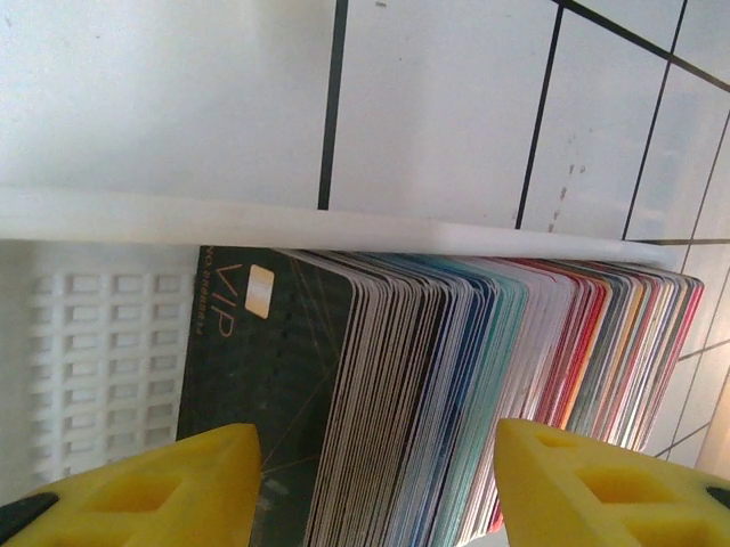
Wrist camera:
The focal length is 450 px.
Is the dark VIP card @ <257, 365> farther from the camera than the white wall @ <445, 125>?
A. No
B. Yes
A. No
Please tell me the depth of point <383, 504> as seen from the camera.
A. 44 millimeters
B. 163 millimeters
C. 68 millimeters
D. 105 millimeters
D. 105 millimeters
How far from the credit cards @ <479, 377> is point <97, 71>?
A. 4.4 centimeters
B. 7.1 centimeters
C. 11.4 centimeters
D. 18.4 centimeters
C. 11.4 centimeters
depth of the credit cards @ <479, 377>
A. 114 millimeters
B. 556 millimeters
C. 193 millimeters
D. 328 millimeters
A. 114 millimeters
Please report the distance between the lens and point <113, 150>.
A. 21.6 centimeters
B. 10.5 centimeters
B. 10.5 centimeters
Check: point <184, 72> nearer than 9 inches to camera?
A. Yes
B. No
A. Yes
